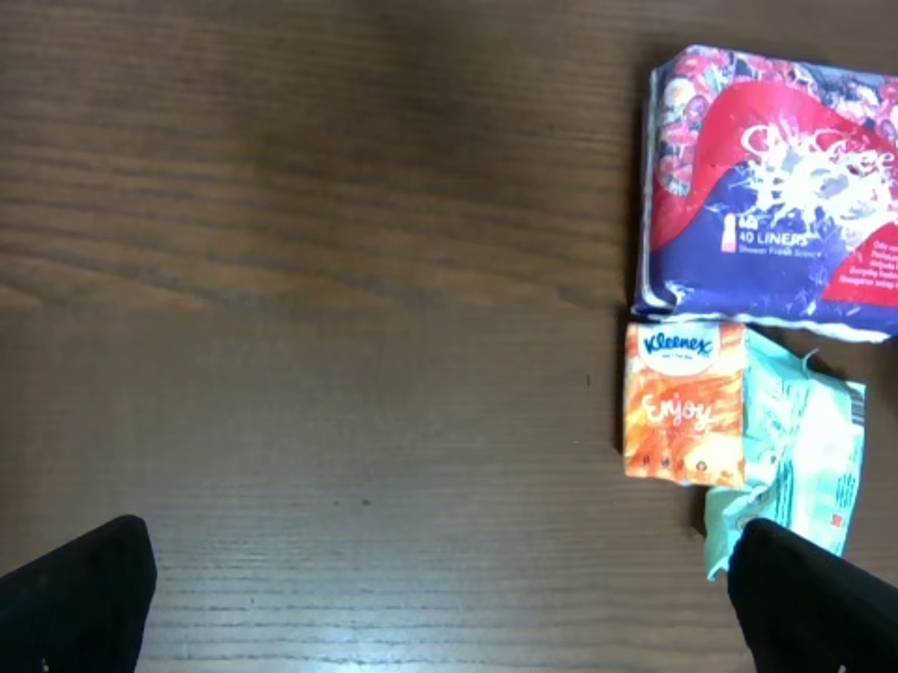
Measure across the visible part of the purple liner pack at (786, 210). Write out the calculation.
Physical size ≈ 12.0 cm
Edges: (775, 324), (802, 64)
Apparent size = √((802 − 775)² + (324 − 64)²) = 261 px
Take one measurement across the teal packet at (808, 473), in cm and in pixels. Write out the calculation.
Physical size ≈ 5.7 cm
Edges: (744, 458), (857, 486)
Apparent size = √((857 − 744)² + (486 − 458)²) = 116 px
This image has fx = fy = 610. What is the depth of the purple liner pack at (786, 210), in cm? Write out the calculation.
Distance from the camera = focal length × physical size ÷ apparent size = 610 × 12.0 ÷ 261 = 28.0 cm
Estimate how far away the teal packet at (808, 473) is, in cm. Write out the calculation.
Distance from the camera = focal length × physical size ÷ apparent size = 610 × 5.7 ÷ 116 = 30.0 cm
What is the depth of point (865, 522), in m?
0.33
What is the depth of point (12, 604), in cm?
6.6
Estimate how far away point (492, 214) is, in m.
0.31
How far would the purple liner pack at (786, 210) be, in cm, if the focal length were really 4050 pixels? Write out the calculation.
Distance from the camera = focal length × physical size ÷ apparent size = 4050 × 12.0 ÷ 261 = 186.2 cm
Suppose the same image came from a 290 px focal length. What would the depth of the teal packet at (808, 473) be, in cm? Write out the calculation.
Distance from the camera = focal length × physical size ÷ apparent size = 290 × 5.7 ÷ 116 = 14.2 cm
